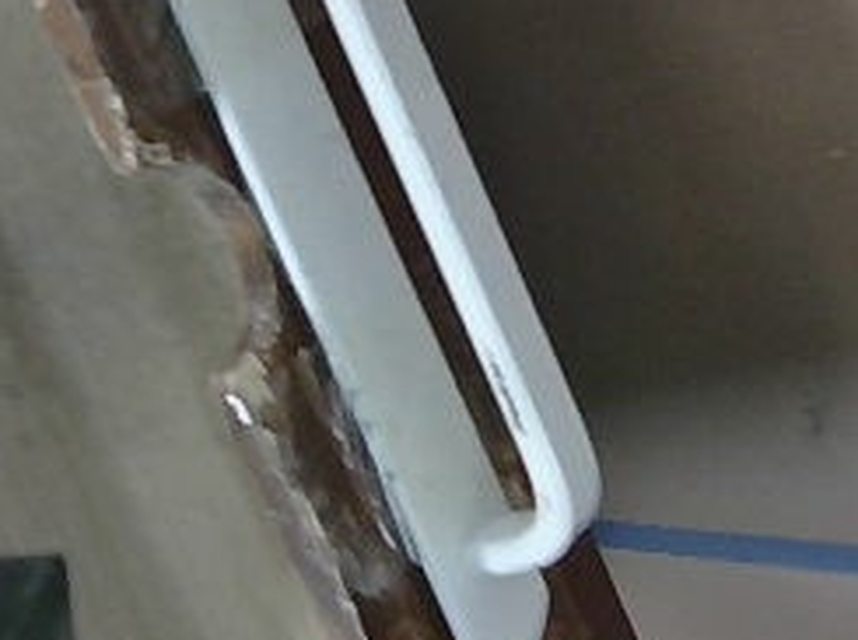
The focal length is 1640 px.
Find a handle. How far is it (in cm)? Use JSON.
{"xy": [481, 547], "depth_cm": 30.7}
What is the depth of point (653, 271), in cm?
46.3
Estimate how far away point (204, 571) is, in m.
0.419
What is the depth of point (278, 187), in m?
0.293
